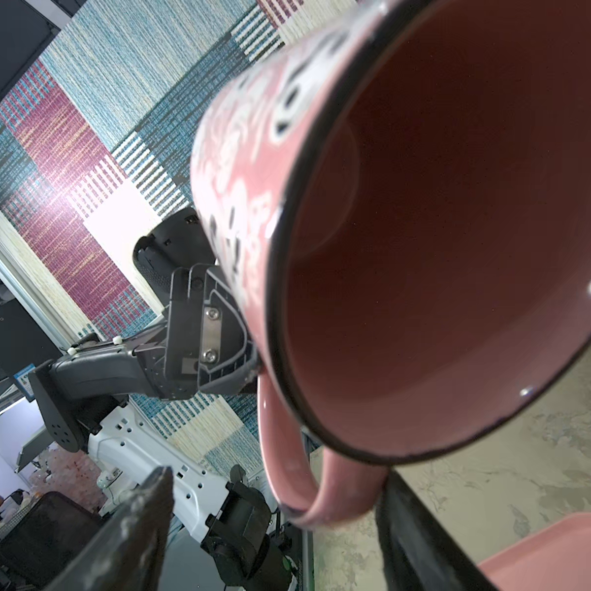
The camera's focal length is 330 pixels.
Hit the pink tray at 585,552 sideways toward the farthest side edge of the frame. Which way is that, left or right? Left
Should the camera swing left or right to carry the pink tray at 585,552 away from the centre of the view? Left
